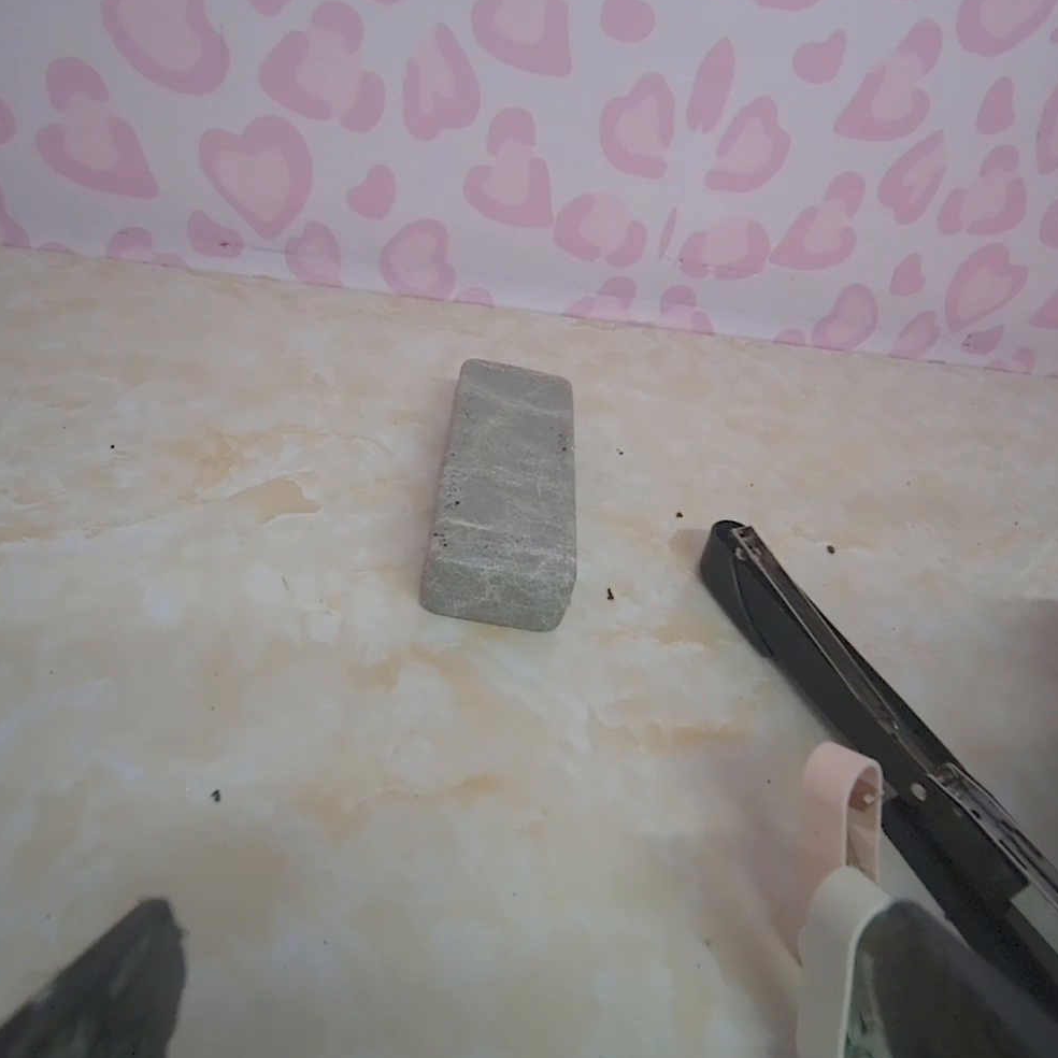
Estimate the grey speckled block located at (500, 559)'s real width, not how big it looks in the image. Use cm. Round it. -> 6 centimetres
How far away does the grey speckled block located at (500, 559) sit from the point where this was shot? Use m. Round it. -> 0.31 metres
